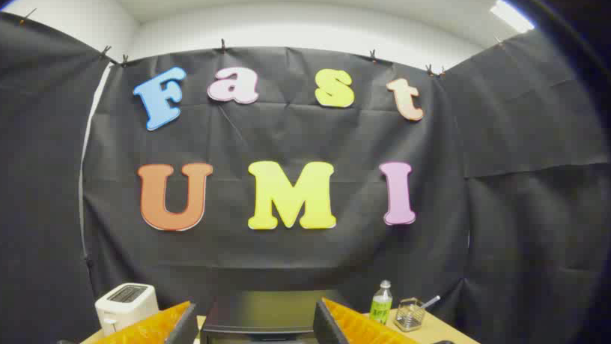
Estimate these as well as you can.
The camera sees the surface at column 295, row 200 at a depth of 95.1 centimeters.
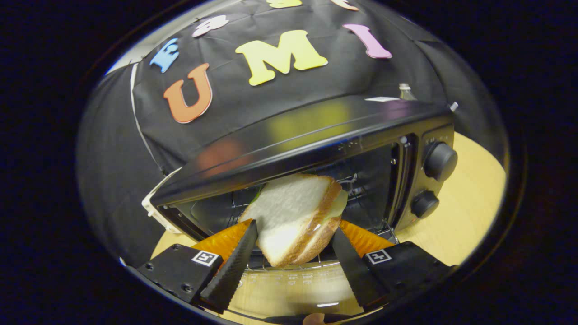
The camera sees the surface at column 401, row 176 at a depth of 9.6 centimeters.
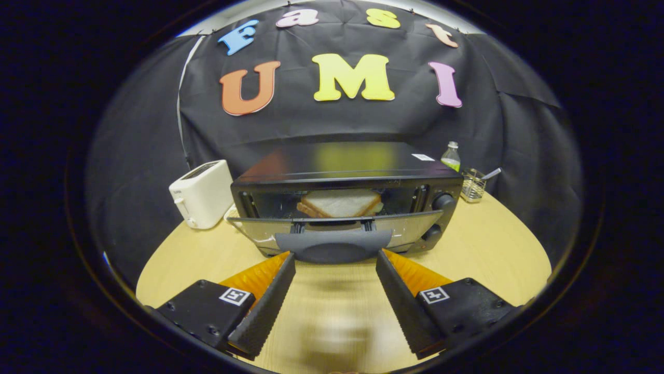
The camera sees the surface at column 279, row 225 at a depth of 14.2 centimeters.
